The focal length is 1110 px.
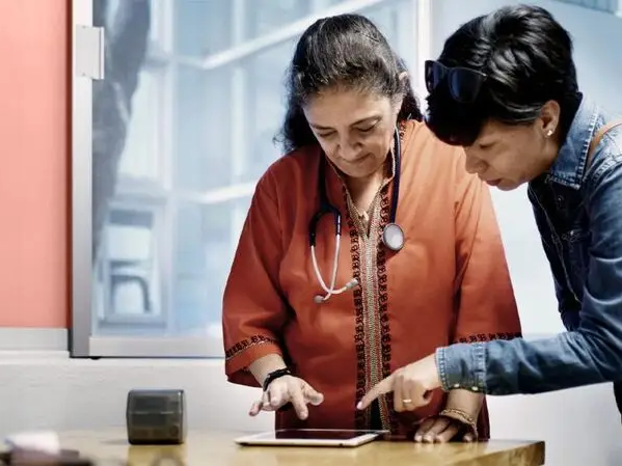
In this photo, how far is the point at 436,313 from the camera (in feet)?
7.20

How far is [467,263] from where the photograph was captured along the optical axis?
7.15 feet

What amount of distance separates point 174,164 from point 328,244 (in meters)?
1.06

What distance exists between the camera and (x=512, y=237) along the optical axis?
3656 mm

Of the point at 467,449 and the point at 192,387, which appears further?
the point at 192,387

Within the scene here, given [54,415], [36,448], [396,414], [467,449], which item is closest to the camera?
[36,448]

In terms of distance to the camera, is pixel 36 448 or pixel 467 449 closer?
pixel 36 448

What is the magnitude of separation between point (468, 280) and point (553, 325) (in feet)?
5.27

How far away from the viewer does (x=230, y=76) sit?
10.8ft

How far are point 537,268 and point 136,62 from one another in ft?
4.88

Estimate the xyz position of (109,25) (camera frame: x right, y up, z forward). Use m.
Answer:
(-0.56, 0.58, 3.08)

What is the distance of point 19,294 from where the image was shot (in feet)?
9.55

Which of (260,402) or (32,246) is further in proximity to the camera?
(32,246)

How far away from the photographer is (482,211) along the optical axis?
2230 mm

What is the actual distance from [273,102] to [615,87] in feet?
4.36

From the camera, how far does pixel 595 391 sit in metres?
3.52

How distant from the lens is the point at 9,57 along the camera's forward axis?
291 cm

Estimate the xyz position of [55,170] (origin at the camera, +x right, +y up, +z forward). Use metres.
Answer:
(-0.68, 0.17, 2.97)

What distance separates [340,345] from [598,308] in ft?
2.12

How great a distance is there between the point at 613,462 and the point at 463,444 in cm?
176

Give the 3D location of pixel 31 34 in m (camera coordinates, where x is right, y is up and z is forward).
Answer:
(-0.74, 0.52, 2.94)

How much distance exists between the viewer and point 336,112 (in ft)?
7.03

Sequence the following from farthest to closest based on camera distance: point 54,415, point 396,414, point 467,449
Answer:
1. point 54,415
2. point 396,414
3. point 467,449
